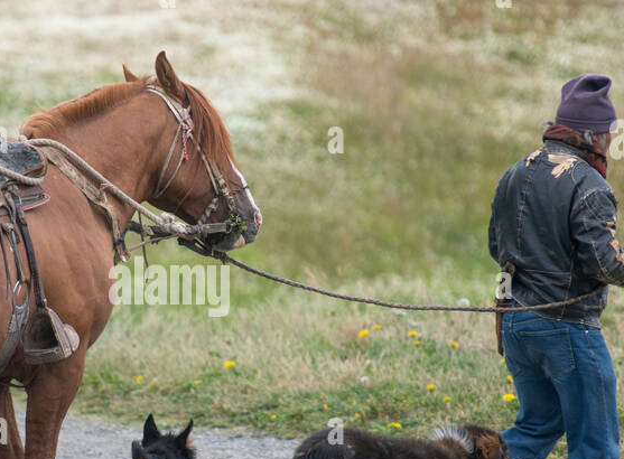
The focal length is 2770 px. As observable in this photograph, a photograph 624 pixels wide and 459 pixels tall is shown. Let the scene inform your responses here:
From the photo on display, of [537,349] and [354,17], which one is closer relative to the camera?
[537,349]

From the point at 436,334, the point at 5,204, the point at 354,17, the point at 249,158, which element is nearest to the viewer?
the point at 5,204

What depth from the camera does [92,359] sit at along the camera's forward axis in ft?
82.1

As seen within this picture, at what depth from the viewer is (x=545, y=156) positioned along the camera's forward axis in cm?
1464

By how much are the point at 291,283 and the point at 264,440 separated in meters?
4.65

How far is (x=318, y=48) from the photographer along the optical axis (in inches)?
2534

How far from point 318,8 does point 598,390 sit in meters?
56.7

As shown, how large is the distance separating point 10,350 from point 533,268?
2855mm

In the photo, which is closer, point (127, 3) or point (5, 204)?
point (5, 204)

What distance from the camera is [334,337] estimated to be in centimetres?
2517

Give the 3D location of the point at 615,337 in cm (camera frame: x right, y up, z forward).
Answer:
(267, -95, 2449)

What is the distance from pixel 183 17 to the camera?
6837 centimetres

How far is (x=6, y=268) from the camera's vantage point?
43.8 ft

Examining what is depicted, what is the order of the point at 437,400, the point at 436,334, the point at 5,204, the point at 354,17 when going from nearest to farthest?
the point at 5,204 < the point at 437,400 < the point at 436,334 < the point at 354,17

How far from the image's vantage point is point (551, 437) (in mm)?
15172

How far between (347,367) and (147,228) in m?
7.27

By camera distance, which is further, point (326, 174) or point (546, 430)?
point (326, 174)

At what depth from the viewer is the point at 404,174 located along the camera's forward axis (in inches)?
2114

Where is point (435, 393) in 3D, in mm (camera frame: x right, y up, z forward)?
(948, -1262, 21341)

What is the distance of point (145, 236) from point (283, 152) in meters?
37.5

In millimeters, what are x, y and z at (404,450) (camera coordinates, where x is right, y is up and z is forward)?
(455, -1082, 13556)

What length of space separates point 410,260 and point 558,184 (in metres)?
31.9

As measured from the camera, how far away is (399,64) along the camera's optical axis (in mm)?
63131
